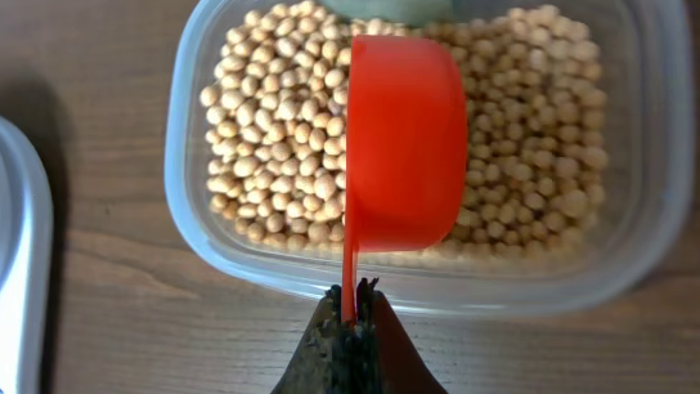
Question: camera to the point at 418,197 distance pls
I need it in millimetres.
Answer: 98

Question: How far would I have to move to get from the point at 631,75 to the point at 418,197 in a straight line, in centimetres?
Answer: 7.7

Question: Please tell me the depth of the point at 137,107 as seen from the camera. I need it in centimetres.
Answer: 24.6

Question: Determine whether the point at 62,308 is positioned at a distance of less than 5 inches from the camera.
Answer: No

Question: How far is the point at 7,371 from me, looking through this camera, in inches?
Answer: 9.0

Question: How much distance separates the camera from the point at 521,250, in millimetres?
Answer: 141

